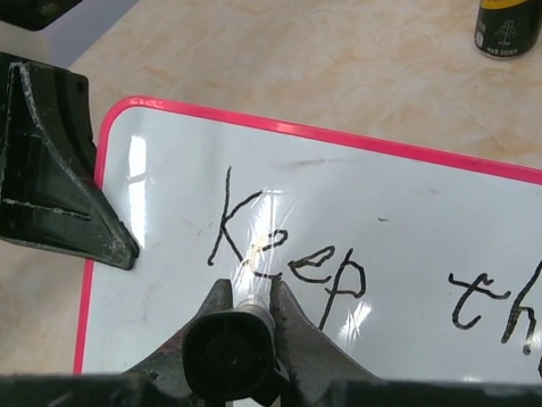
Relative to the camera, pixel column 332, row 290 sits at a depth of 8.3 in.
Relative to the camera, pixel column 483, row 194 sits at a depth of 7.4 in.
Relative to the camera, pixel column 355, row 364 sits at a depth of 3.3 in.
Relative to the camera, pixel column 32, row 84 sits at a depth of 9.2 in.
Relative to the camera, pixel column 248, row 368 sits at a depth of 2.9 in.
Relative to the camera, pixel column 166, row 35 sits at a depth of 24.4 in.
